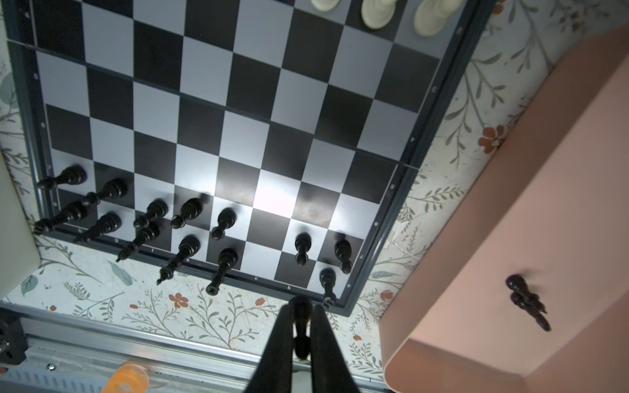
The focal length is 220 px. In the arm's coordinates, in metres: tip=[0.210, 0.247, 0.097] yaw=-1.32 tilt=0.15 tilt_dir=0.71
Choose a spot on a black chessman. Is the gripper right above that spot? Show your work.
Black chessman: pixel (301, 309)
Spot straight below the gripper: (307, 236)
Error right in the image ≈ 0.000 m
Error up in the image ≈ 0.003 m
Image right, in the arm's axes = (cos(yaw), sin(yaw)) = (cos(-1.32), sin(-1.32)) = (0.248, -0.969)
Image up, in the arm's axes = (-sin(yaw), cos(yaw)) = (0.969, 0.248)
Move = error right · image right + error up · image up = 0.000 · (0.248, -0.969) + 0.003 · (0.969, 0.248) = (0.003, 0.001) m
New position = tip + move = (0.210, 0.247) + (0.003, 0.001) = (0.213, 0.248) m
Distance to move = √(0.003² + 0.001²) = 0.003 m
Lined up (within 0.02 m)? 0.003 < 0.02, so yes
